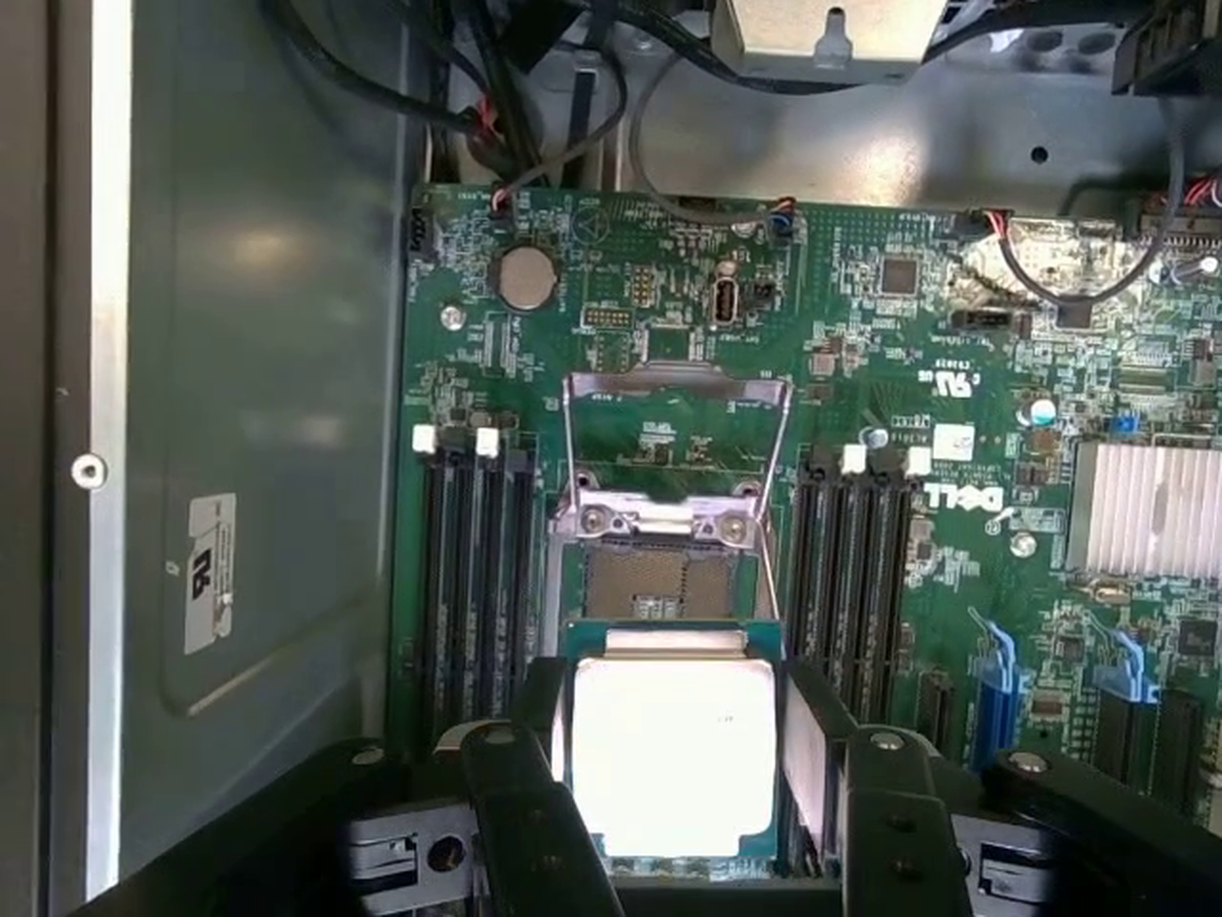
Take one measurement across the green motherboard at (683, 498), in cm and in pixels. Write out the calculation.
Real size ≈ 22.6 cm
Edge pixels: (399, 482), (1074, 520)
Size in pixels = √((1074 − 399)² + (520 − 482)²) = 676 px
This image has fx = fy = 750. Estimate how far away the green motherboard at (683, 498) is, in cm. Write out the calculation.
Distance = focal length × real size / size in pixels = 750 × 22.6 / 676 = 25.1 cm
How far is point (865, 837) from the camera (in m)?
0.080
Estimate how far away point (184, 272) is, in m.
0.131
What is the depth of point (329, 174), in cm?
18.9
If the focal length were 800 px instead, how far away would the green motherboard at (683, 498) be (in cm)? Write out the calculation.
Distance = focal length × real size / size in pixels = 800 × 22.6 / 676 = 26.7 cm
